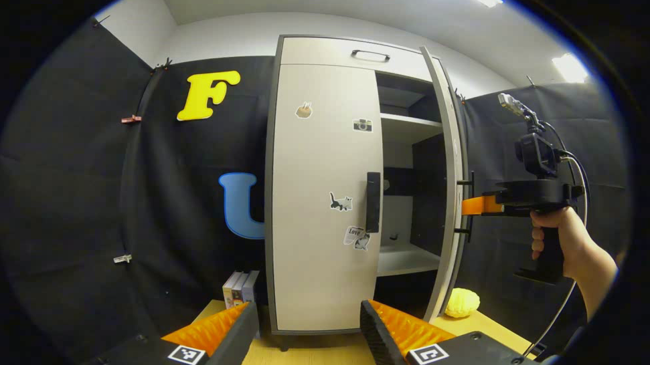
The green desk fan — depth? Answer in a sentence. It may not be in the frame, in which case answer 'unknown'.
unknown

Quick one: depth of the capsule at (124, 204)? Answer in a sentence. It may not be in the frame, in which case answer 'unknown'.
unknown

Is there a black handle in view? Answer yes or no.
yes

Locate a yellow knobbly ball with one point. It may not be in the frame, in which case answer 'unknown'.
(461, 302)

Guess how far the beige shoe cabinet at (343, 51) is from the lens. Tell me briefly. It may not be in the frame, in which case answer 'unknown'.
Maybe 53.0 cm.

